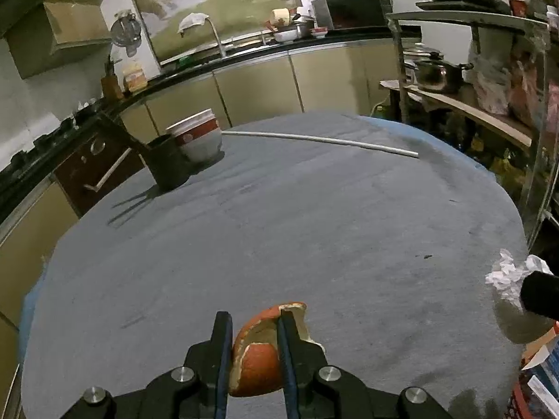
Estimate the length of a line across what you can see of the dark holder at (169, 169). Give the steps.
Real size: about 7.4 cm
Edges: (150, 171), (181, 154)
Apparent size = sqrt((181 - 150)^2 + (171 - 154)^2) = 35 px
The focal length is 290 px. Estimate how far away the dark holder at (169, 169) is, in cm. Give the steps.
Depth = focal length * real size / apparent size = 290 * 7.4 / 35 = 61.3 cm
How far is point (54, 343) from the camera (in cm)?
33.4
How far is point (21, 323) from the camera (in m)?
0.392
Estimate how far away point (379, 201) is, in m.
0.369
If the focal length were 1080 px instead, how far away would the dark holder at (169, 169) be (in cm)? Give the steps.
Depth = focal length * real size / apparent size = 1080 * 7.4 / 35 = 228.3 cm
